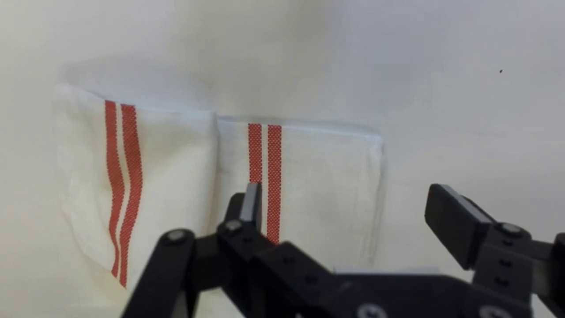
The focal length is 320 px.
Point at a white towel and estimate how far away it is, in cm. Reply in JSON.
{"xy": [136, 153], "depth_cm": 23.7}
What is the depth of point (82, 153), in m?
0.27
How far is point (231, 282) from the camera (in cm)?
11.6
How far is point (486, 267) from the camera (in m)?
0.09
